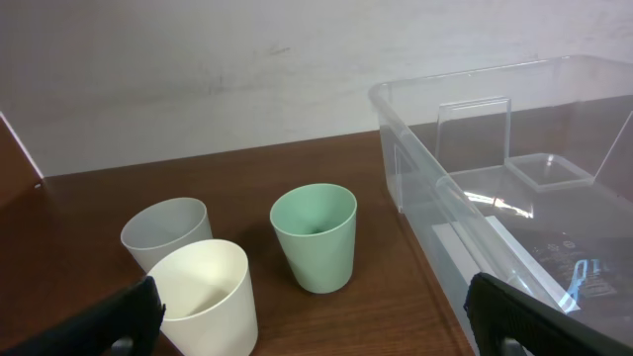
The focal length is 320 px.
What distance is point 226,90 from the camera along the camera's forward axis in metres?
0.586

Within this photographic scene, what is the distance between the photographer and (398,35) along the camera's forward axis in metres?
0.552

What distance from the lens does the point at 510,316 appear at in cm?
7.5

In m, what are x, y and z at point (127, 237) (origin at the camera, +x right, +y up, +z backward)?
(-0.174, -0.054, -0.292)

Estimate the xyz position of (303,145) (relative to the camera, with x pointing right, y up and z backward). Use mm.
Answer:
(-27, 63, -614)

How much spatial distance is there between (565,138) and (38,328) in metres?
0.656

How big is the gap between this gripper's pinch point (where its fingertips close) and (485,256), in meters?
0.105

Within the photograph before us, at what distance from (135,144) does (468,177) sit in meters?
0.602

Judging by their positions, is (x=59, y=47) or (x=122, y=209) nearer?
(x=122, y=209)

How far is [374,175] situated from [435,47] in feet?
0.883

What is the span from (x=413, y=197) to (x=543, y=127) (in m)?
0.249

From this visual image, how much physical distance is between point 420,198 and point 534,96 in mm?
242

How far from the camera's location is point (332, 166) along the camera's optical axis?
527mm

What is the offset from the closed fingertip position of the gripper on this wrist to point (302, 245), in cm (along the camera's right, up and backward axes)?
(-1.1, -2.0, -16.4)

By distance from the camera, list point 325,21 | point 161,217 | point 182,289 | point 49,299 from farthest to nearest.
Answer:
point 325,21 > point 49,299 > point 161,217 > point 182,289

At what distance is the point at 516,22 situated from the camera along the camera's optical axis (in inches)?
21.43

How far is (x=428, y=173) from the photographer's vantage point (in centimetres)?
22.3

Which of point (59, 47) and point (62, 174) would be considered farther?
point (62, 174)

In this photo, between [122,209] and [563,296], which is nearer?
[563,296]

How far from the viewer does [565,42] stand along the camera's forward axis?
56.2 cm

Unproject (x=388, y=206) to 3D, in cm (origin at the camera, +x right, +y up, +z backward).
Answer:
(9.2, -3.5, -41.6)

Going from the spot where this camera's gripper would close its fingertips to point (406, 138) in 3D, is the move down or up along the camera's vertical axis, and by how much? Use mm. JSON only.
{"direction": "up", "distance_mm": 67}

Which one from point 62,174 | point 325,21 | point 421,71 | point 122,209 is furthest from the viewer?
point 62,174

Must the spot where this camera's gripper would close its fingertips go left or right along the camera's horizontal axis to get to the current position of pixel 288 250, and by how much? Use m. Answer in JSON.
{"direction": "left", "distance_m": 0.024}

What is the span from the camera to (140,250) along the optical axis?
0.265 meters

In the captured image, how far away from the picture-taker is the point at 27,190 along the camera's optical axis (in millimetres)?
610

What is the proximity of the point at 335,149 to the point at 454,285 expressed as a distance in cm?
35.6
